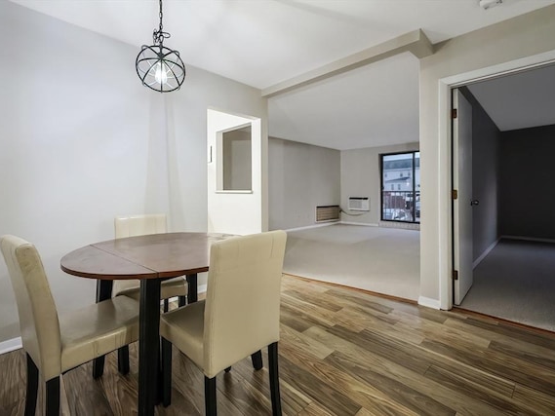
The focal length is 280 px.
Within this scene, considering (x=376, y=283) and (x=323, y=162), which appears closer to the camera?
(x=376, y=283)

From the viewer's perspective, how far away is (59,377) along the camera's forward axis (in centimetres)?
103

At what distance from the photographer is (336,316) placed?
2.33 meters

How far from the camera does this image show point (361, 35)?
2.35 meters

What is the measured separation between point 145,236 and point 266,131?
228cm

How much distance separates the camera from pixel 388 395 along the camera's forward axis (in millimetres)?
1434

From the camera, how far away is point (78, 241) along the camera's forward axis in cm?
210

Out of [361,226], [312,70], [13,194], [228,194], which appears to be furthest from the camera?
[361,226]

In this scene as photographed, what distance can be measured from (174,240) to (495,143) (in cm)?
622

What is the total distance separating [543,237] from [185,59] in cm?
732

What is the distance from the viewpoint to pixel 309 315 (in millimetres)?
2349

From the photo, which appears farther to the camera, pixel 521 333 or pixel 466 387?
pixel 521 333

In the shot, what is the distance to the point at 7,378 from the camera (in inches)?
60.7

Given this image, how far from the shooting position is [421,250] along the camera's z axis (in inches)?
103

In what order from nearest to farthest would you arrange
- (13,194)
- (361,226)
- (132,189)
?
(13,194) → (132,189) → (361,226)

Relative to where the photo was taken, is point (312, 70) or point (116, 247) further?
point (312, 70)

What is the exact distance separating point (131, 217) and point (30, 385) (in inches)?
45.7

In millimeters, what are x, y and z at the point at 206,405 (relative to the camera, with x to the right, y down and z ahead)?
(-270, 749, 1032)

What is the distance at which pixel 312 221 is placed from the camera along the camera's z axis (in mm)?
8098

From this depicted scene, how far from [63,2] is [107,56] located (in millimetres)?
438

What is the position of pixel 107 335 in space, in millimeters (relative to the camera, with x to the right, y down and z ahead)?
(-723, 544, 1149)

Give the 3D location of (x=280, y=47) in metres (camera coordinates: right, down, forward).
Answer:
(0.02, -1.46, 2.49)

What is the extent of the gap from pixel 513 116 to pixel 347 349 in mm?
5504
